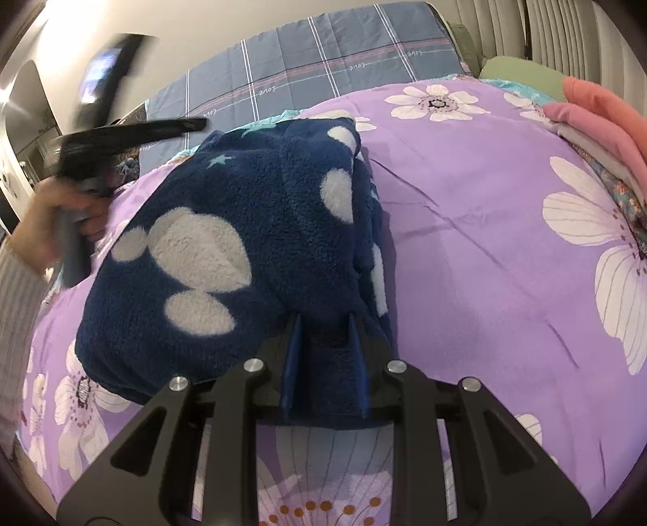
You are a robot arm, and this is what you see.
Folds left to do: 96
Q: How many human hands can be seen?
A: One
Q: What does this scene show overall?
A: A folded navy fabric item with pale spots sits on a purple bed cover printed with white flowers, with dark gripper jaws in front of it. On the left, a hand holds another dark device. More folded fabrics lie at the back and on the right, near a padded pale headboard.
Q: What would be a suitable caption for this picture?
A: A gripper reaches for a folded, spotted navy cloth on a floral bed cover.
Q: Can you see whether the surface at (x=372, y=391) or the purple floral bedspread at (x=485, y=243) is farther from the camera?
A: The purple floral bedspread at (x=485, y=243)
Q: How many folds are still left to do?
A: There are 96 folds left to do.
